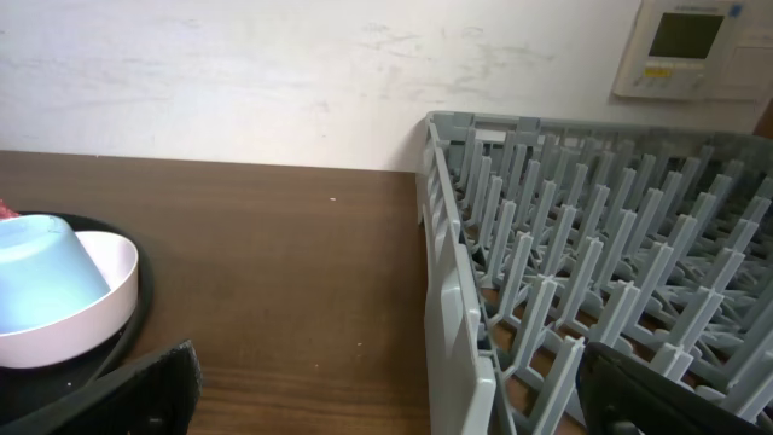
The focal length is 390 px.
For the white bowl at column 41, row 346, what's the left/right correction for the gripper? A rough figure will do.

Left by 23 centimeters.

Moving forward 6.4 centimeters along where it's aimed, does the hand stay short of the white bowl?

Yep.

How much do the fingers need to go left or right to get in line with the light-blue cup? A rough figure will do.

Left by 23 centimeters.

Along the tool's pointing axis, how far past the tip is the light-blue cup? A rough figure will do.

~15 centimeters.

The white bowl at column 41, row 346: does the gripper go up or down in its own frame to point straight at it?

Down.

